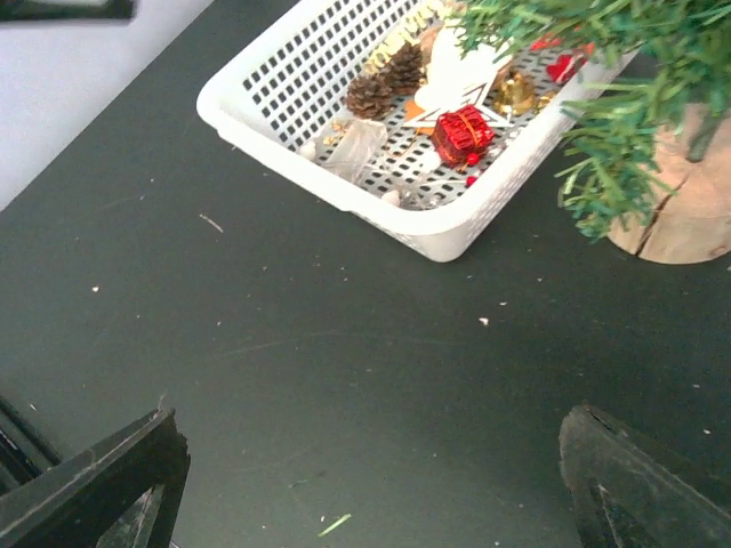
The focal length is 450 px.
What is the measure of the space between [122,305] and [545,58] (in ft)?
1.49

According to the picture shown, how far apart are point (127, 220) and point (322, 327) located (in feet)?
0.90

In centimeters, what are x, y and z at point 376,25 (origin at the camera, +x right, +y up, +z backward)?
(1.5, 24.3, -43.2)

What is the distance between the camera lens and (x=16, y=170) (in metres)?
0.59

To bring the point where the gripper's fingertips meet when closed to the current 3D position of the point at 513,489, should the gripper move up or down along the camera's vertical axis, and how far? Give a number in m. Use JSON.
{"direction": "down", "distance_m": 0.087}

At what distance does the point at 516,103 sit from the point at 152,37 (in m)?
0.60

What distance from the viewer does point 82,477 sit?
6.4cm

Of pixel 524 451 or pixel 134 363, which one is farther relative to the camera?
pixel 134 363

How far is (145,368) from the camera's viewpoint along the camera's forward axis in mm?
367

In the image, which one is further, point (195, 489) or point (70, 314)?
point (70, 314)

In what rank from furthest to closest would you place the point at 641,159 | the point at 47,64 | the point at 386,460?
the point at 47,64 > the point at 386,460 > the point at 641,159

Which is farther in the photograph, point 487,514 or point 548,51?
point 548,51

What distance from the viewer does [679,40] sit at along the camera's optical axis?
0.15 meters

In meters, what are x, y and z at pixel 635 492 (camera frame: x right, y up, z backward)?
(0.044, -0.035, -0.070)

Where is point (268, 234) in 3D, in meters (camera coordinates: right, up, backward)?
(-0.083, 0.037, -0.403)

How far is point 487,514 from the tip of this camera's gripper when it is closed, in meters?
0.19

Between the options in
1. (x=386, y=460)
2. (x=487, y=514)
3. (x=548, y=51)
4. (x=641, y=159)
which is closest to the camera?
(x=641, y=159)

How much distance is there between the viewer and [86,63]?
2.047 ft

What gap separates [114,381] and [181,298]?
0.09 metres

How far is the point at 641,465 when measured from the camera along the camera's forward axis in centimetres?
6.8

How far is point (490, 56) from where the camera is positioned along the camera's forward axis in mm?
394

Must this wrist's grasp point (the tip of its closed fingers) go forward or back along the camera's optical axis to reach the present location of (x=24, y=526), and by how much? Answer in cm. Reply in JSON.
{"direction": "back", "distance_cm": 4.1}

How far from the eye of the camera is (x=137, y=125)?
0.57 m

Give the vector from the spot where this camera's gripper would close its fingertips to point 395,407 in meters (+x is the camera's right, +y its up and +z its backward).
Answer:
(0.020, -0.053, -0.197)

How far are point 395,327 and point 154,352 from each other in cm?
20.6

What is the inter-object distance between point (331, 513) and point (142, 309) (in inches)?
9.79

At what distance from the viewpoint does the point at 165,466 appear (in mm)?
88
